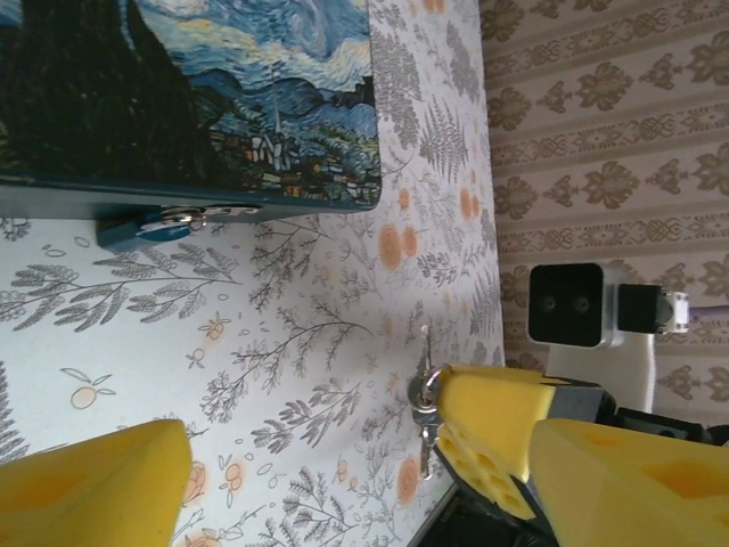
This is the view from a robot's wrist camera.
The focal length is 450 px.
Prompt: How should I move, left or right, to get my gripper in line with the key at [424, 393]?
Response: right

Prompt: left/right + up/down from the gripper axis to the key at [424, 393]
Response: right: 1.8 cm, down: 3.4 cm

